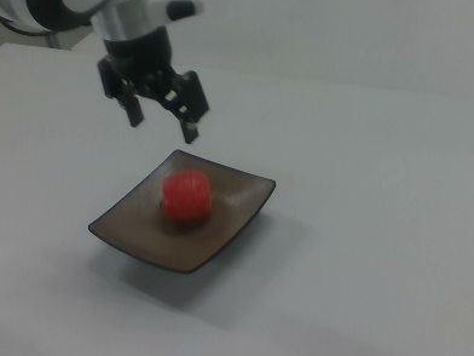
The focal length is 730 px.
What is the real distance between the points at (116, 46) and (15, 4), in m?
0.15
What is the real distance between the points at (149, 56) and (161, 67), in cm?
2.4
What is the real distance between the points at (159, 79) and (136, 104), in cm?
10.4
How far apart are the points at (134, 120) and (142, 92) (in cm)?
7.2
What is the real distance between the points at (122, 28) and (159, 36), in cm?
5.1
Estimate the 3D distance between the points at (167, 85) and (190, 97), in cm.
3.2
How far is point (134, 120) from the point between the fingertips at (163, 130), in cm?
4.4
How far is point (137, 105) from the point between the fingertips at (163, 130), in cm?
4.9
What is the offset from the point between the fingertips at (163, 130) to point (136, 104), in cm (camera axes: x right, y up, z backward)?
-3.7, 3.3, -0.8
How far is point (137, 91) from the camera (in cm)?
91.2
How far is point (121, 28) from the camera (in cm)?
80.6
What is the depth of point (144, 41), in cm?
82.9
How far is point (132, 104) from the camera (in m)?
0.96
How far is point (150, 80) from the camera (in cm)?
88.1
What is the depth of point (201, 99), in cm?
88.1
